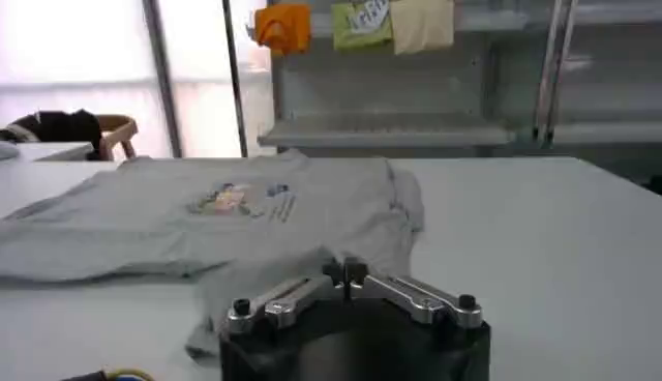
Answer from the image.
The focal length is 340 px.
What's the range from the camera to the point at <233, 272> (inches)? 12.6 inches
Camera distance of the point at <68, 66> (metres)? 1.912 metres
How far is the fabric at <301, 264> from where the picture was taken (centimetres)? 32.6 centimetres
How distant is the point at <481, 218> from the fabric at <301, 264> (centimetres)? 23.8 centimetres
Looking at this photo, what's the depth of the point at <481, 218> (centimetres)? 42.4 centimetres
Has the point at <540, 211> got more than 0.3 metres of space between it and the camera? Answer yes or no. yes
